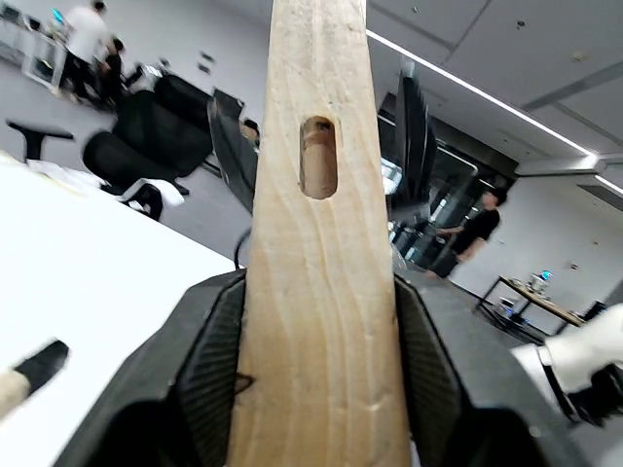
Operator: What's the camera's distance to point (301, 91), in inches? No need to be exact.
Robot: ~4 inches
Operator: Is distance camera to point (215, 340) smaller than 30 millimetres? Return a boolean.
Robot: false
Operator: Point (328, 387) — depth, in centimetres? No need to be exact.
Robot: ~7 centimetres
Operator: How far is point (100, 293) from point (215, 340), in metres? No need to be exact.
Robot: ~0.44 metres
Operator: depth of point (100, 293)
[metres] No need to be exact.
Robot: ~0.40 metres
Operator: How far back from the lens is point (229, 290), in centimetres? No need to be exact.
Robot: ~7 centimetres
